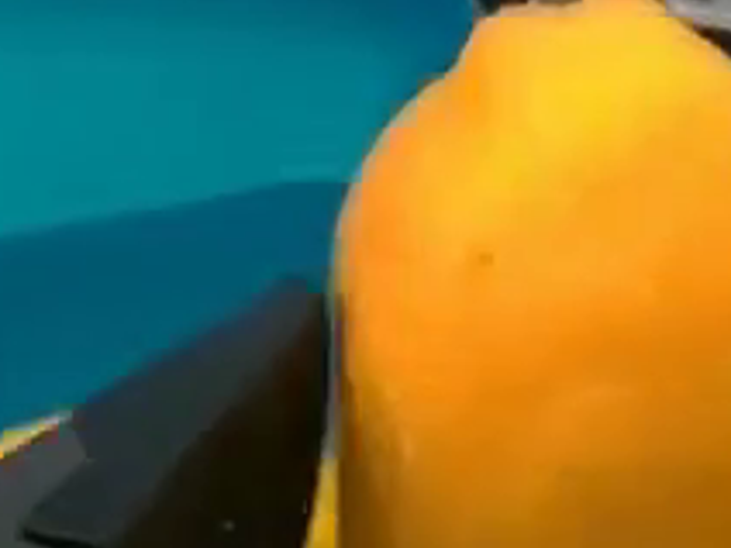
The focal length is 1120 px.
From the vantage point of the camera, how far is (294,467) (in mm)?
96

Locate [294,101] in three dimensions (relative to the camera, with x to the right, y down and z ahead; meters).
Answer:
(-0.015, -0.038, 0.246)

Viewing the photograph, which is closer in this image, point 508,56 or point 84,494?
point 84,494

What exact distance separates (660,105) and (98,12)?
170mm

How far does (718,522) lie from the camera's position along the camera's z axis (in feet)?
0.270

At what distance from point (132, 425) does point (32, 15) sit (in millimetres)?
171

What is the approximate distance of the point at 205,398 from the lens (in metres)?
0.081

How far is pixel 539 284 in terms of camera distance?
8.2 centimetres

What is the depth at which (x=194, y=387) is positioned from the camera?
0.274 ft

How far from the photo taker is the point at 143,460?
2.84 inches

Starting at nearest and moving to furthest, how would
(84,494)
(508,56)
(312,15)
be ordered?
(84,494)
(508,56)
(312,15)

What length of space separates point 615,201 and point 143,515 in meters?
0.039

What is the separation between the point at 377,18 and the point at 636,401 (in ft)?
0.561

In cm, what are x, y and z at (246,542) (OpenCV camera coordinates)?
(-0.8, 1.9, 8.6)

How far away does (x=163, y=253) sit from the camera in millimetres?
246

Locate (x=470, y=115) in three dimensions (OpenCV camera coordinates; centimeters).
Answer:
(0.9, -1.3, 9.2)

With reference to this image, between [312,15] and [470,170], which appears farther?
[312,15]

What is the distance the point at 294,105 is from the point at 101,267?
0.175 feet

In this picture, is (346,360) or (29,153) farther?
(29,153)

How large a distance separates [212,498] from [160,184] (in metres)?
0.180

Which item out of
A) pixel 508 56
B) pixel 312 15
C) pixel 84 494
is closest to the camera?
pixel 84 494

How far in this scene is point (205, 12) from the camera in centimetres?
23.3

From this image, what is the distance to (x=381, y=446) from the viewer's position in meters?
0.091
